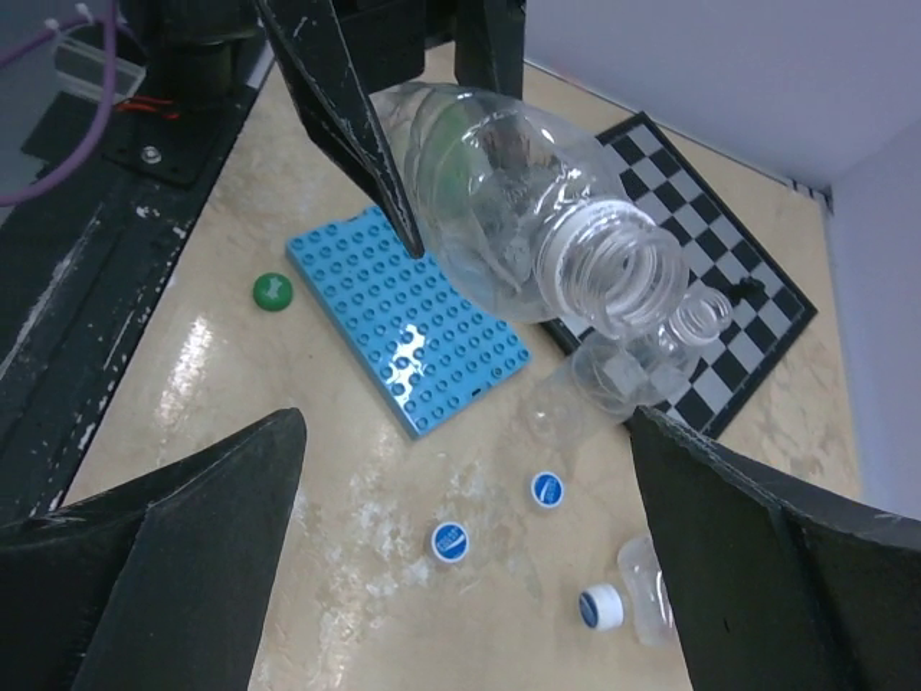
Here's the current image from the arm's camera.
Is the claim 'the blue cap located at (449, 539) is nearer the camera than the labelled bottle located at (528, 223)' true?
no

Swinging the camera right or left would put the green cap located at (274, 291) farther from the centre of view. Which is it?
right

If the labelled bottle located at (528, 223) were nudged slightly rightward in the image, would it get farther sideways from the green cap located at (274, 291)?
yes

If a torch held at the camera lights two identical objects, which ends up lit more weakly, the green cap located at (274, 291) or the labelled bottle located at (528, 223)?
the green cap

